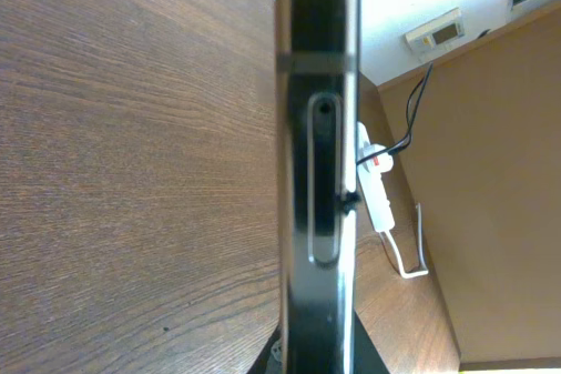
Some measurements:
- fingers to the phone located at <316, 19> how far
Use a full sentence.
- The distance from the fingertips to the phone located at <316, 19> is 2.9 inches.
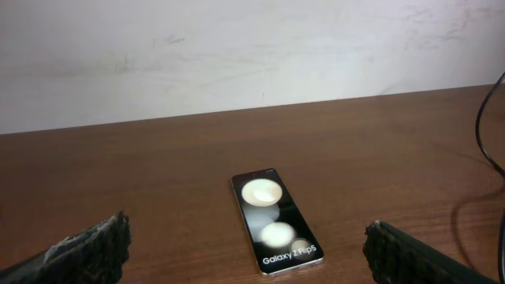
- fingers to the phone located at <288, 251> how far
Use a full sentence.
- The distance from the fingertips to the phone located at <288, 251> is 7.9 inches.
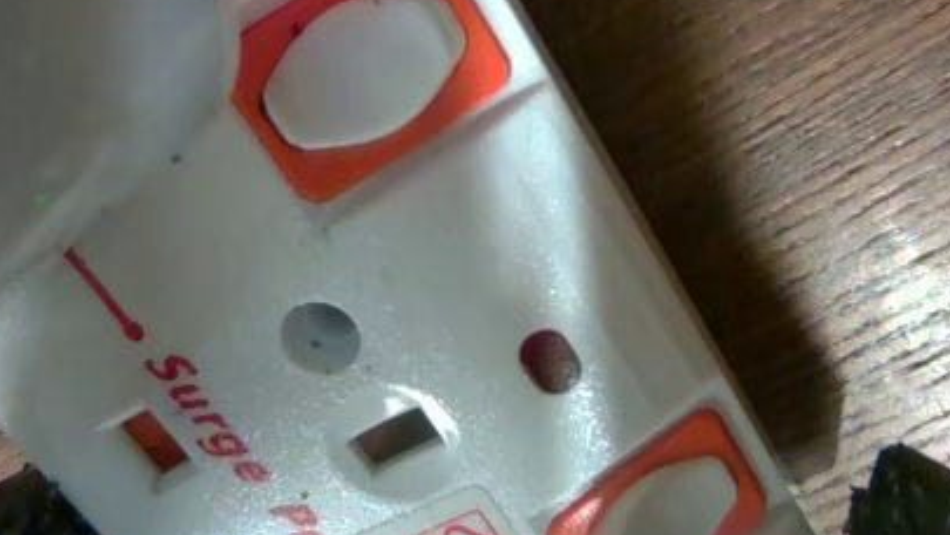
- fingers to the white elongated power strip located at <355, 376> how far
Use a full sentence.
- The distance from the fingertips to the white elongated power strip located at <355, 376> is 1.3 inches.
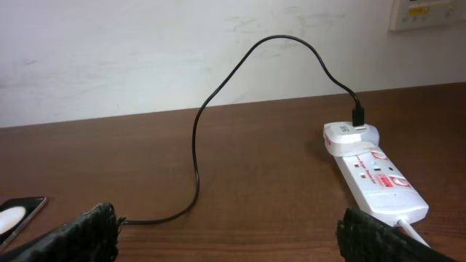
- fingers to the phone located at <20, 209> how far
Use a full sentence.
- The distance from the fingertips to the phone located at <20, 209> is 16.8 inches.
